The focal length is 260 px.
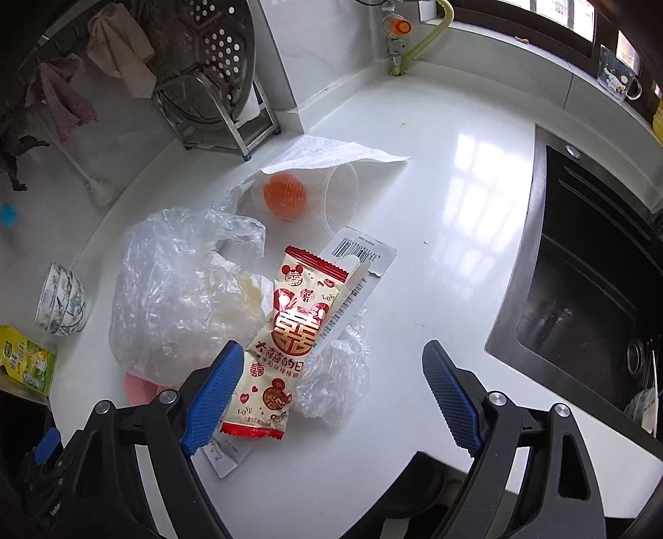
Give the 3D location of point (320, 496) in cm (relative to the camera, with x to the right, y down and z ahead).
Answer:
(-1.0, 17.1, 15.1)

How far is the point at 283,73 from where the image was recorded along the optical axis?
0.849 feet

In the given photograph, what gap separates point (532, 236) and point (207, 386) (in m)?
0.30

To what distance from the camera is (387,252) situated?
7.49 inches

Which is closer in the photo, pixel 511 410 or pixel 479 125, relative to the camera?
pixel 511 410

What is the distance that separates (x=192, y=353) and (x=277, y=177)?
0.17m

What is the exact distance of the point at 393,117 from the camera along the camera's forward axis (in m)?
0.33

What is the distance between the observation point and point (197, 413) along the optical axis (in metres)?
0.07

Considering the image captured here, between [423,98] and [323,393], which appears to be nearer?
[323,393]

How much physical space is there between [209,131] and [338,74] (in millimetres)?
255

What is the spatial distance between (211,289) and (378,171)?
0.759ft

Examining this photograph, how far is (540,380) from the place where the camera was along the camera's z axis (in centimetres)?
15.3

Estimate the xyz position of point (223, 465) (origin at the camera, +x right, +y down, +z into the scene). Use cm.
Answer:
(-10.0, 16.5, 17.1)

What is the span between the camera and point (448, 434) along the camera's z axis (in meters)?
0.16

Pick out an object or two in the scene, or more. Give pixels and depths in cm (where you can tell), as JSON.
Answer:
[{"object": "crumpled clear plastic bag", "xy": [182, 290]}, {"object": "glass mug", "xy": [617, 78]}, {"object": "small clear plastic wad", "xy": [335, 381]}, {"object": "tipped clear cup", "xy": [311, 194]}, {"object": "white barcode card", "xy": [356, 282], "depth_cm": 17.5}, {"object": "black sink", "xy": [592, 290]}]

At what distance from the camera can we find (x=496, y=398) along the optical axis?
0.07 metres

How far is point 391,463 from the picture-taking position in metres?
0.15
